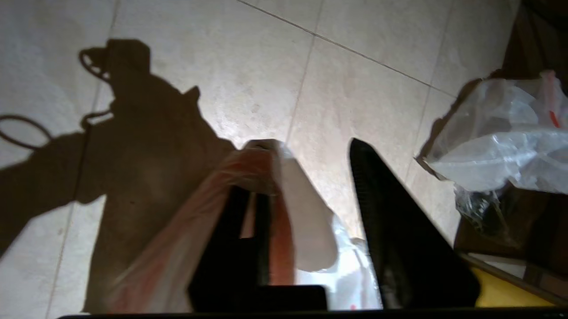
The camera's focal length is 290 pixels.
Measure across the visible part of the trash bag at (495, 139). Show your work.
Real size: about 21.5 cm
Edges: (495, 79), (495, 189)
Size in the image = 189 - 79 = 110 px
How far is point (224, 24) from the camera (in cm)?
36.3
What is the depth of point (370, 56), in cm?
46.9
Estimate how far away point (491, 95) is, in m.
0.535
